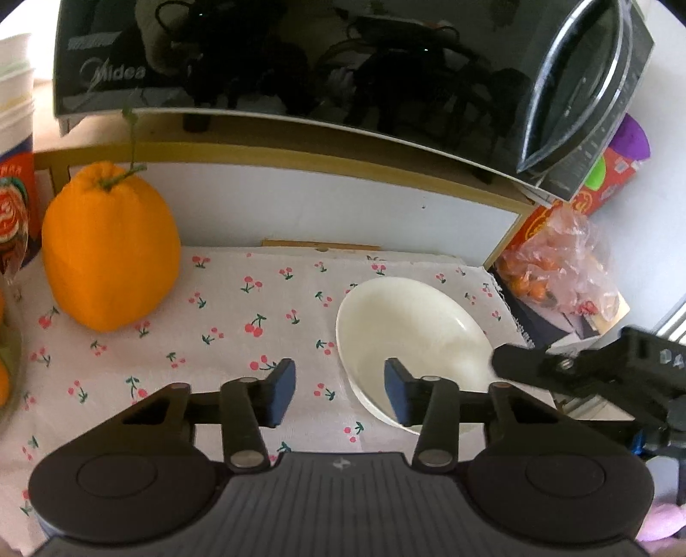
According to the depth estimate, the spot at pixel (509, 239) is 38.0 centimeters from the camera.
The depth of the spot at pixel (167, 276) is 17.4 centimeters.
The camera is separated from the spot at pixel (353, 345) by 19.0 centimeters.
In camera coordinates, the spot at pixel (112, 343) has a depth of 15.9 centimeters.
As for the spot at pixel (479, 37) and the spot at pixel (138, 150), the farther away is the spot at pixel (138, 150).
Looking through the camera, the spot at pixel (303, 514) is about 4.4 centimeters away.
